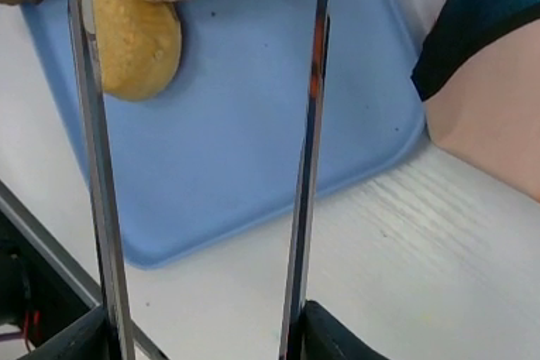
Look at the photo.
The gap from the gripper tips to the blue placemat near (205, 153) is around 18 cm.
